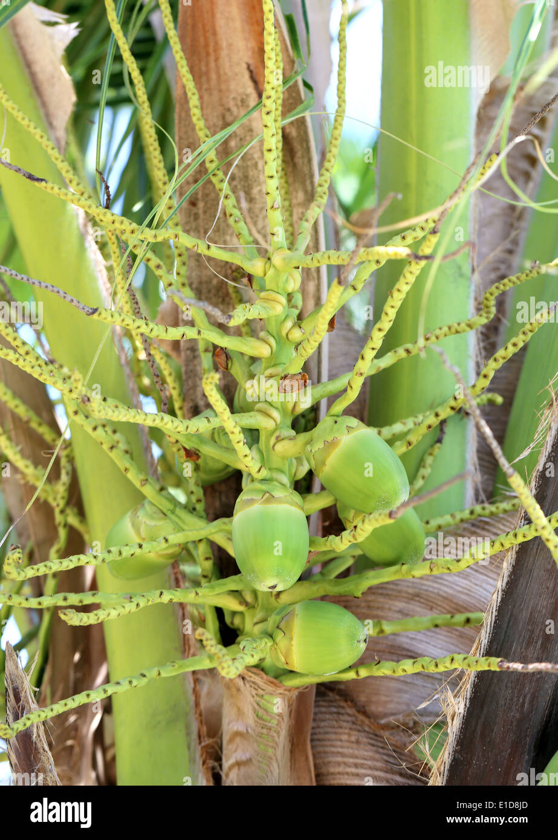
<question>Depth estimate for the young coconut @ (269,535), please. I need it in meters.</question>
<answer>0.967m</answer>
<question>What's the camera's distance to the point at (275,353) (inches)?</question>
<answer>41.2in</answer>
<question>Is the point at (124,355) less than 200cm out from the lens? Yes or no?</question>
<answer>yes</answer>
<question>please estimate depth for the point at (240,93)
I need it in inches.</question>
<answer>49.1in</answer>
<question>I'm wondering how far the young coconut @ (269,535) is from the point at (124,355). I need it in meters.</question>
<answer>0.393m</answer>
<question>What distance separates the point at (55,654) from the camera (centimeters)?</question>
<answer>144.3cm</answer>
